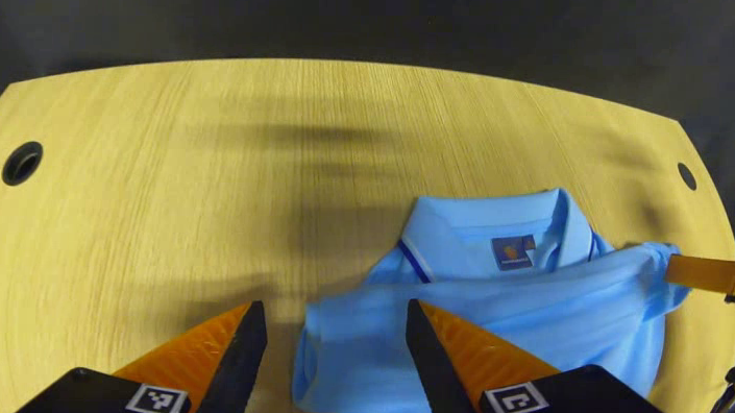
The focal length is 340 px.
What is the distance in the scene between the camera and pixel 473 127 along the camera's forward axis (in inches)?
12.53

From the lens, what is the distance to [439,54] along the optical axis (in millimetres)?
321

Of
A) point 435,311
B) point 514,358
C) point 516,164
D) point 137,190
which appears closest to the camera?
point 514,358

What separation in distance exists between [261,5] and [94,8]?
18.2 cm

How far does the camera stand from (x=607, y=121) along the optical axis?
1.274 ft

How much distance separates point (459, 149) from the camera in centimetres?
29.9

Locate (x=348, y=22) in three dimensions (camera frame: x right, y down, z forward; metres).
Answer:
(-0.014, -0.200, 0.275)

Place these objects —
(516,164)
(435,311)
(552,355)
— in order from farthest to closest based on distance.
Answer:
(516,164)
(552,355)
(435,311)

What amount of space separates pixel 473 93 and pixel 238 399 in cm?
37.6

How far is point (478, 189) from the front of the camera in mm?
280

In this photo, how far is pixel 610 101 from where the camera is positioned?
413 millimetres

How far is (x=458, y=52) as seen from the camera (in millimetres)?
317

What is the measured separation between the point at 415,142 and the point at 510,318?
0.186 metres

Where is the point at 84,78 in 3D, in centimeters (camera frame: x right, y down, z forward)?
(-34.3, -17.2, 26.8)

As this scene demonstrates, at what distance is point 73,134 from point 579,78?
0.615 metres

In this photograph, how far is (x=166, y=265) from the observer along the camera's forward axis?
199 mm

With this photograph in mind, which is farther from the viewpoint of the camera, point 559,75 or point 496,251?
point 559,75

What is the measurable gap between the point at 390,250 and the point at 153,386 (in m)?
0.186

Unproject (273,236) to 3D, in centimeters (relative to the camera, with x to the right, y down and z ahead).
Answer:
(-6.5, 2.4, 22.6)

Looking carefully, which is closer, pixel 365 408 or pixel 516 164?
pixel 365 408

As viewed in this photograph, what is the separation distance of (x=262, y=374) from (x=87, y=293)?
14.5 centimetres

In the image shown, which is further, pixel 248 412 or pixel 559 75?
pixel 559 75

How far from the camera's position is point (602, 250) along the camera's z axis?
250mm
